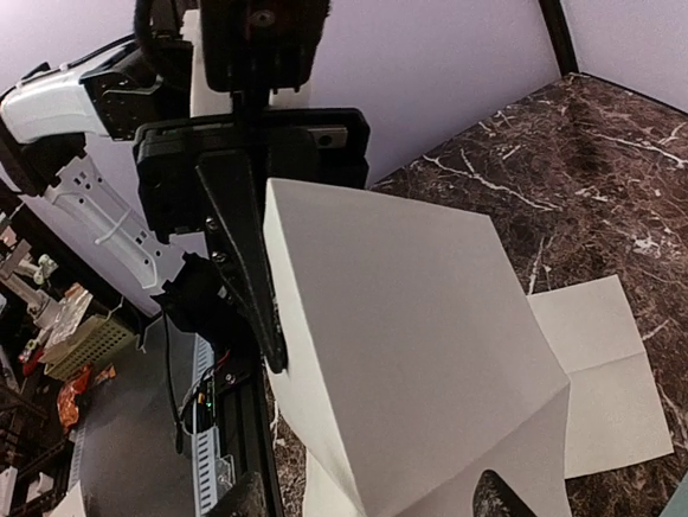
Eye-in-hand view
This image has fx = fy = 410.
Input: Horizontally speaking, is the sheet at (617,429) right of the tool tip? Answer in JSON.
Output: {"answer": true}
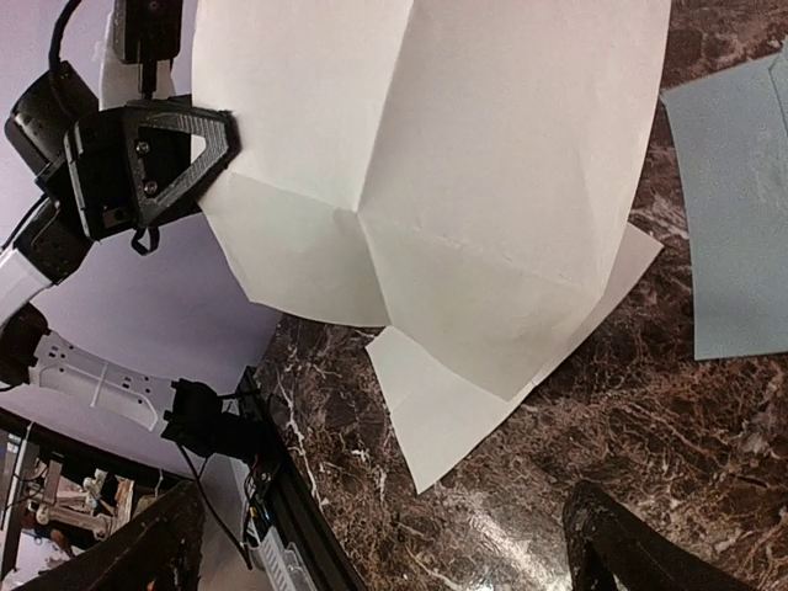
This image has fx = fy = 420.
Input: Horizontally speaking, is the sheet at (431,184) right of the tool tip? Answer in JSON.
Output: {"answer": true}
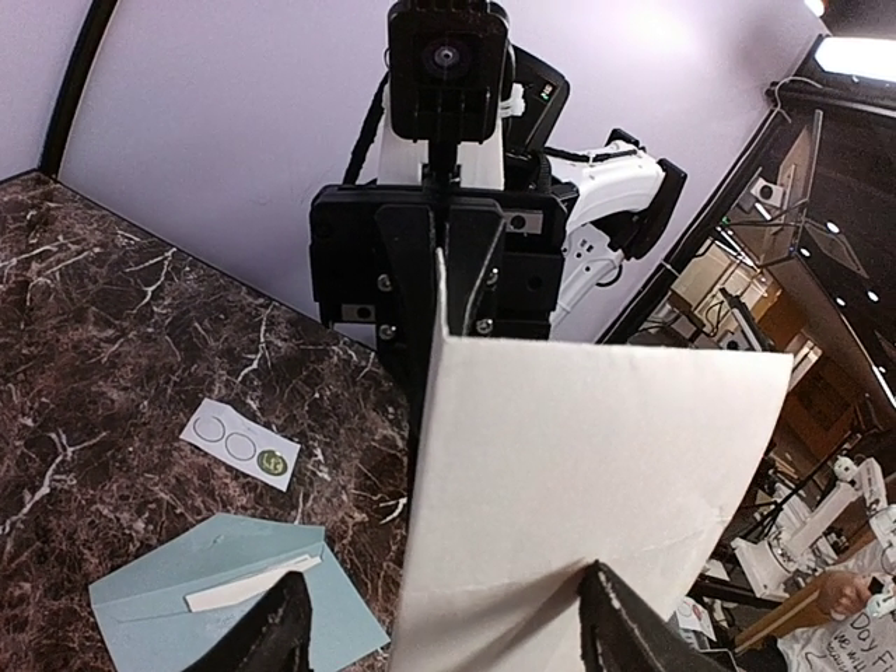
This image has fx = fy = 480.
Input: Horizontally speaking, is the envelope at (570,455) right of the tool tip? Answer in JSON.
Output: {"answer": true}
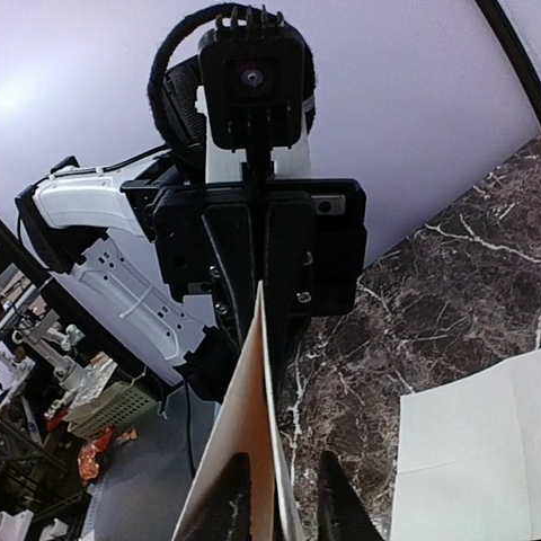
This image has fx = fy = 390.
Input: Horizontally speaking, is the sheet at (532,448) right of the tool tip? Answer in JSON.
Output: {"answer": true}
